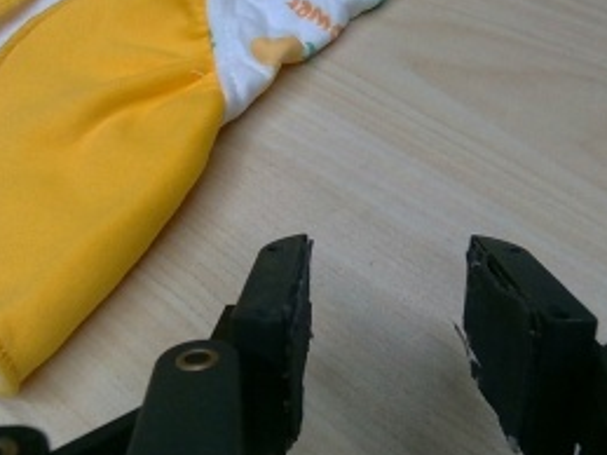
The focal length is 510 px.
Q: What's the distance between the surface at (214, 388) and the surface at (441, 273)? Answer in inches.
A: 3.1 inches
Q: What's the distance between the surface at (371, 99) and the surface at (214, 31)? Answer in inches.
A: 2.2 inches
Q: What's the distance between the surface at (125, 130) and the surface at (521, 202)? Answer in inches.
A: 4.4 inches
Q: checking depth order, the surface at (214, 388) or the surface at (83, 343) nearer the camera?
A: the surface at (214, 388)
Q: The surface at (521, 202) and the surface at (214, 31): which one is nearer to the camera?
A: the surface at (521, 202)
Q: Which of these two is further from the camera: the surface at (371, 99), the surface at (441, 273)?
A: the surface at (371, 99)
